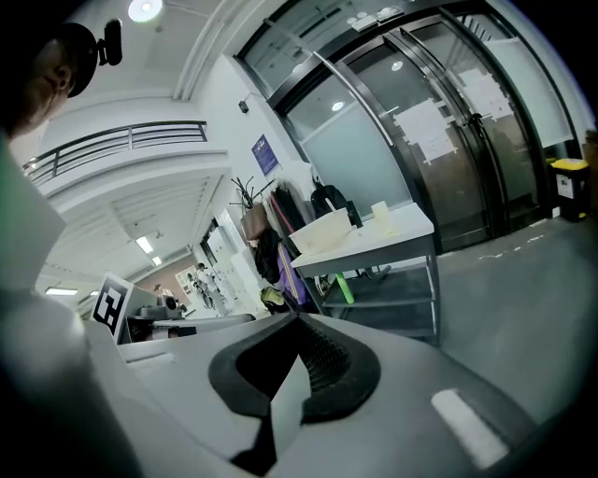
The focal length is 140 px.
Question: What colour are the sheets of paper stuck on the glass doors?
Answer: White

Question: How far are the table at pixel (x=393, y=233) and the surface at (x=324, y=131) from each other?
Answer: 1.61m

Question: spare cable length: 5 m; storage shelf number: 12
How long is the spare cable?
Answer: 5 m

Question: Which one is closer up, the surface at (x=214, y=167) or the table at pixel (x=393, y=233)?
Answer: the table at pixel (x=393, y=233)

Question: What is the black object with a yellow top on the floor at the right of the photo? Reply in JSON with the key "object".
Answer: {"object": "bin"}

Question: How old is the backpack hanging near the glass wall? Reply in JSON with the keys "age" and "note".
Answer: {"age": null, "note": "The photo can't show how old the backpack is."}

